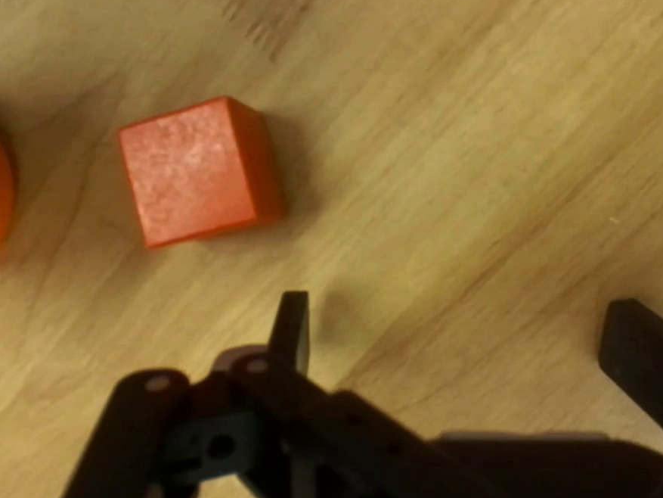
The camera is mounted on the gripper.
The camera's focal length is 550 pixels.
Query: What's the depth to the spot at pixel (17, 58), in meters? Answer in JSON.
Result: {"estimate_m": 0.18}
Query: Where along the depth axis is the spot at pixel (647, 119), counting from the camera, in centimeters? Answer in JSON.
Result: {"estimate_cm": 15}
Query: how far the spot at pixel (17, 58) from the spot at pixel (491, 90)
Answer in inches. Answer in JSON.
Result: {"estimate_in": 6}
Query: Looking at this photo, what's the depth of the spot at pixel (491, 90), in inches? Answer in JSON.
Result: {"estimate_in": 6}
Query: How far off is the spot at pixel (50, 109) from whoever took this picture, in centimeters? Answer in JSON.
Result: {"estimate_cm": 18}
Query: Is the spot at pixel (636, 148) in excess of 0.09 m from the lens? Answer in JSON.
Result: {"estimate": true}
